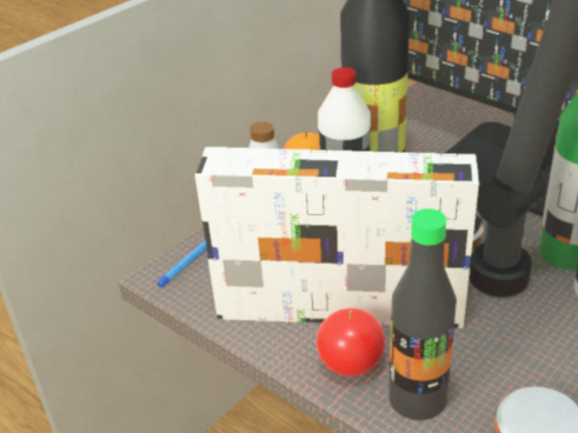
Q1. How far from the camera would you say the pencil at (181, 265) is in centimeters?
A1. About 100.7 centimetres

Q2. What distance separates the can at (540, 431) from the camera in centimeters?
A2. About 74.1 centimetres

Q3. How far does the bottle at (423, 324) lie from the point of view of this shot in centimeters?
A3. About 72.4 centimetres

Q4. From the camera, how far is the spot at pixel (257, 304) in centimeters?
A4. About 91.7 centimetres

